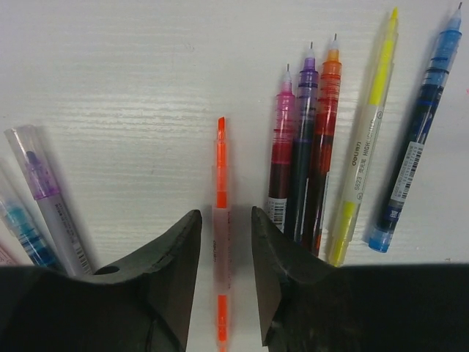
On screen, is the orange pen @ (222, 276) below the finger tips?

Yes.

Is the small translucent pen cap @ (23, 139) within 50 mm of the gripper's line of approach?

No.

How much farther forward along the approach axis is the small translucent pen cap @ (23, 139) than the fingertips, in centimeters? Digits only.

3.1

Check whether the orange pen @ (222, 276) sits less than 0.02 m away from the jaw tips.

No.

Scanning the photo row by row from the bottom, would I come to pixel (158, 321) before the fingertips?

Yes.

